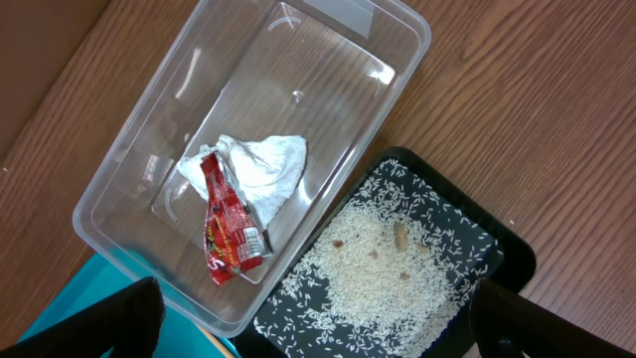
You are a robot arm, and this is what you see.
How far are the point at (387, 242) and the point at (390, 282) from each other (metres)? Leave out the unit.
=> 0.045
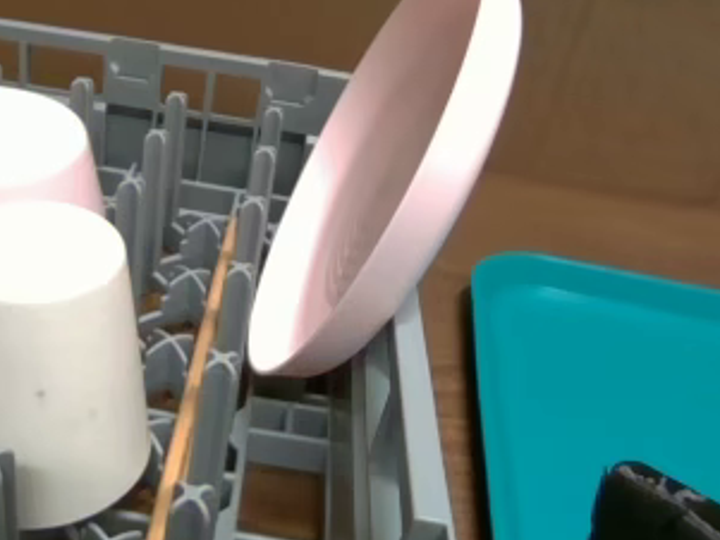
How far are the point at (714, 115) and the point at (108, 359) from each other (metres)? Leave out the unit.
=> 0.530
